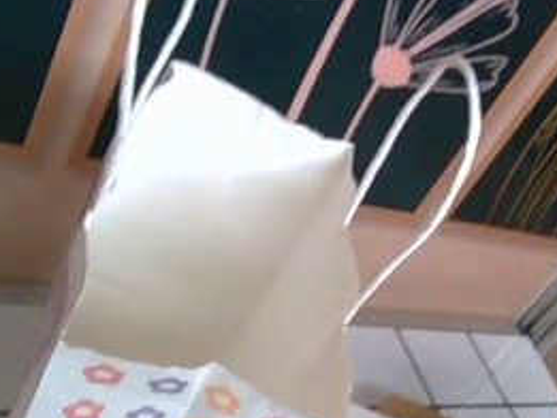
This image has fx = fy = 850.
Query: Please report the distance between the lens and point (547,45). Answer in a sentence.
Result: The camera sees point (547,45) at a depth of 69.0 cm.
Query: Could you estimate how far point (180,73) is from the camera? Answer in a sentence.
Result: The picture puts point (180,73) at a depth of 44.3 cm.
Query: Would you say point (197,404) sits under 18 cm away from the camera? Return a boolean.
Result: False
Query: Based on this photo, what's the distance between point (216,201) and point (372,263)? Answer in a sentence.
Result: The estimated distance from point (372,263) to point (216,201) is 35.3 cm.
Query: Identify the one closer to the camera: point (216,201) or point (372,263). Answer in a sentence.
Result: Comparing point (216,201) with point (372,263), the nearer to the camera is point (216,201).
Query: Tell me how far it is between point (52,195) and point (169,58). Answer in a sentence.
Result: In the real scene, point (52,195) and point (169,58) are separated by 13.7 cm, point to point.
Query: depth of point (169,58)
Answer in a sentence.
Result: The picture puts point (169,58) at a depth of 59.1 cm.
